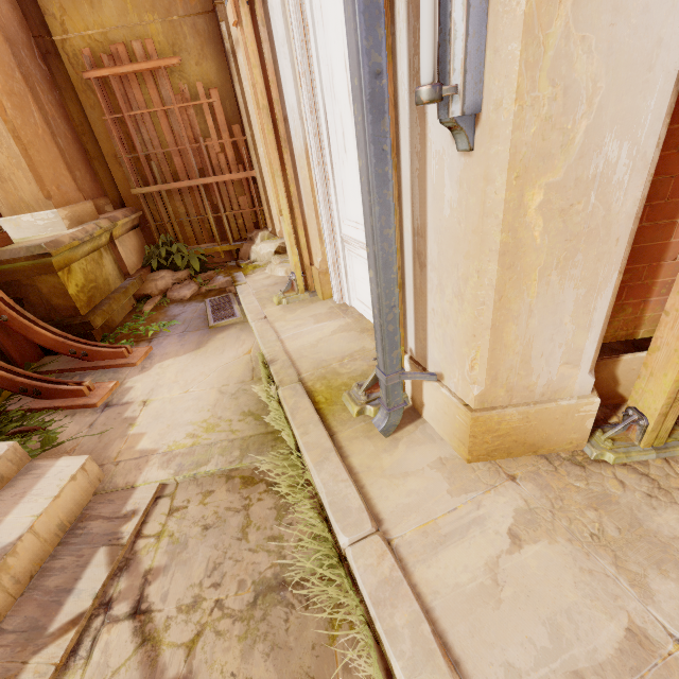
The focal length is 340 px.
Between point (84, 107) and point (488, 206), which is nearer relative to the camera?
point (488, 206)

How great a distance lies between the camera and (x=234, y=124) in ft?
18.5

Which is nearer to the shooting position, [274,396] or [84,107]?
[274,396]

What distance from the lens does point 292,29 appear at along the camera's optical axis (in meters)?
3.09

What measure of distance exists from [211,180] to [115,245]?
192 centimetres

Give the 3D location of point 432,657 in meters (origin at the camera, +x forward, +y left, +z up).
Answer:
(1.35, -0.37, -1.27)

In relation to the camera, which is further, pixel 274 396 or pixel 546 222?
pixel 274 396

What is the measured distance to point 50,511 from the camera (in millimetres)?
2146

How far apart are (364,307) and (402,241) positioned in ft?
6.12

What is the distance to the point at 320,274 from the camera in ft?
14.3

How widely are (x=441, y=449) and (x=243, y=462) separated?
1430 mm

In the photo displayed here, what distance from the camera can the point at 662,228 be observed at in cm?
185

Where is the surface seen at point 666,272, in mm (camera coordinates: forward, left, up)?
(1983, -1912, 394)

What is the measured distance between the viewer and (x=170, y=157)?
19.2 feet

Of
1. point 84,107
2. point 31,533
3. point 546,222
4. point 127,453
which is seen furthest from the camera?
point 84,107

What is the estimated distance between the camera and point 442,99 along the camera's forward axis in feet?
4.09

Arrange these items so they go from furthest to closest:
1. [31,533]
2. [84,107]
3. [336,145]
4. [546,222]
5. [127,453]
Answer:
[84,107] → [336,145] → [127,453] → [31,533] → [546,222]

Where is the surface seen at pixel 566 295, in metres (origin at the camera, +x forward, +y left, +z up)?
(1.60, -1.07, 0.21)

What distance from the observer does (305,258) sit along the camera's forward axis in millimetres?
4461

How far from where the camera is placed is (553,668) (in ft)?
4.25

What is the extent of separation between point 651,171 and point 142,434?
3.68m

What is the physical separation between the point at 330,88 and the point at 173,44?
12.6ft

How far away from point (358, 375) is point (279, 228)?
13.5 ft
